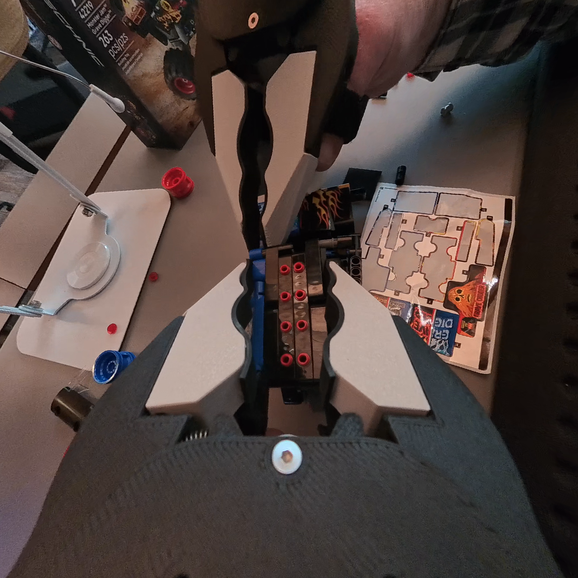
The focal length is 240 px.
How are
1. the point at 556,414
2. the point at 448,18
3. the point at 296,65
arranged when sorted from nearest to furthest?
the point at 296,65
the point at 556,414
the point at 448,18

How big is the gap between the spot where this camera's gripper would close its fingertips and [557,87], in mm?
262

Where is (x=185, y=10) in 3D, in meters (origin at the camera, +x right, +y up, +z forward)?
(-0.117, 0.316, 0.275)

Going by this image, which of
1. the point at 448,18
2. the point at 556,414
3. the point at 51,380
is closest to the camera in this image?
the point at 556,414

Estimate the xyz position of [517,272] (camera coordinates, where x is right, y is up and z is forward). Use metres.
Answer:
(0.159, 0.012, 0.169)

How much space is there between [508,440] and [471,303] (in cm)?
8.6

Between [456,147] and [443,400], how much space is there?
25.0 cm

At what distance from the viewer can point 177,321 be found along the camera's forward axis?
90mm

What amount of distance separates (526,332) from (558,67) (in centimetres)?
22.6

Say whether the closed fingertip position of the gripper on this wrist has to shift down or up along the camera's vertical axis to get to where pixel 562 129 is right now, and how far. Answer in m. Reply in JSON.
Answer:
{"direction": "up", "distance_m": 0.103}

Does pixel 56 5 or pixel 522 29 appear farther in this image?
pixel 56 5

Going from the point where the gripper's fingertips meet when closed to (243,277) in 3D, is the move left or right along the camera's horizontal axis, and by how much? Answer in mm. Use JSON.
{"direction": "left", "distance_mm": 22}

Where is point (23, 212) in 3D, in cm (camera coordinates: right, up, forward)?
(-43.1, 12.5, 39.4)

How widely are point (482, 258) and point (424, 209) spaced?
60 millimetres

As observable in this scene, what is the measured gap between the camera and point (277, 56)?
12.7 centimetres

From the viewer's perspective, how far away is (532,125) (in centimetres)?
19.9

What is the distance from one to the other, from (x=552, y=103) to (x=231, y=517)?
0.323 metres

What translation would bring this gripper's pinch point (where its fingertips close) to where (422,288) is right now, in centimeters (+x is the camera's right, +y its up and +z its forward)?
(10.5, -1.5, 3.9)

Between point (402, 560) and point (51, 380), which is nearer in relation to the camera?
point (402, 560)

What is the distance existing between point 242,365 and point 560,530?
7.11 inches

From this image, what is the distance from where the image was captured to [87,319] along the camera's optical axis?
275mm

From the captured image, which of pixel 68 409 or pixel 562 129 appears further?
pixel 68 409

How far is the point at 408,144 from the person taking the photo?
9.30 inches

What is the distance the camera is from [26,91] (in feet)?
2.472

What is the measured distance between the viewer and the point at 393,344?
80mm

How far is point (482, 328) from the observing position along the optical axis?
0.171 meters

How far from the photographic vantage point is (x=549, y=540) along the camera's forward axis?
0.389ft
